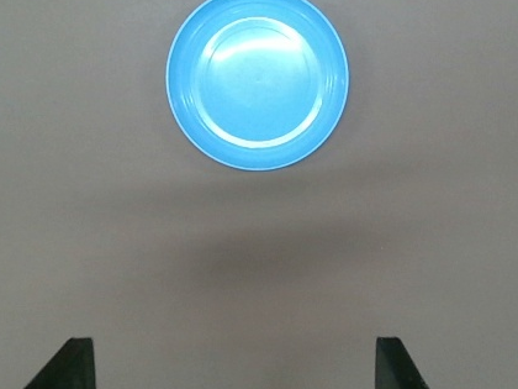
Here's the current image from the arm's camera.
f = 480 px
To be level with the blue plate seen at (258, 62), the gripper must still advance 38.1 cm.
